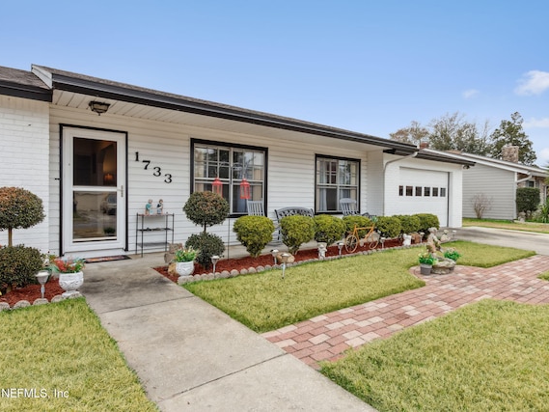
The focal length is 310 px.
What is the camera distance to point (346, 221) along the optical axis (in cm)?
688

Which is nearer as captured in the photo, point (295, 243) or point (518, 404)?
point (518, 404)

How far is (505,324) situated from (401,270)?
7.12ft

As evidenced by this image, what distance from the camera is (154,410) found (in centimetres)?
174

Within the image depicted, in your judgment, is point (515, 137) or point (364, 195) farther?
point (515, 137)

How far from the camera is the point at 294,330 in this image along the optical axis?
2991mm

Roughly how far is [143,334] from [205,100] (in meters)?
4.77

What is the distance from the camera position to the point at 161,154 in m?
6.35

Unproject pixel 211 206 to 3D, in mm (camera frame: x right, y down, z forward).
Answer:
(-1015, 16, 5012)

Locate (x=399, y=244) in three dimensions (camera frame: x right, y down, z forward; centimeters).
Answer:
(327, 101, 817)

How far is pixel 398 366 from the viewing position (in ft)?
7.55

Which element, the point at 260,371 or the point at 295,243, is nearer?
the point at 260,371

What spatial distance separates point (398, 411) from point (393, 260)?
4.58 m

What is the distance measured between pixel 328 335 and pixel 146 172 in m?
4.86

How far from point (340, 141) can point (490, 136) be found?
32834 millimetres

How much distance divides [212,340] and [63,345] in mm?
1169

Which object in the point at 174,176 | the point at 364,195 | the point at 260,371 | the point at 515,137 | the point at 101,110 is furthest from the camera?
the point at 515,137

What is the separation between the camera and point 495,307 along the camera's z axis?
12.0ft

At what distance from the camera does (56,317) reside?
9.78 feet

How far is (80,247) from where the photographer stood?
5.52 metres

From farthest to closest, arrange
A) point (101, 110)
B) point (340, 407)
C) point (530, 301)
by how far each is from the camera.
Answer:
point (101, 110) → point (530, 301) → point (340, 407)

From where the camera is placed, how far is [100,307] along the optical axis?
3.32m

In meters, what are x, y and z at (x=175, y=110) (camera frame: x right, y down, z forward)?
(-1.73, -1.66, 5.40)
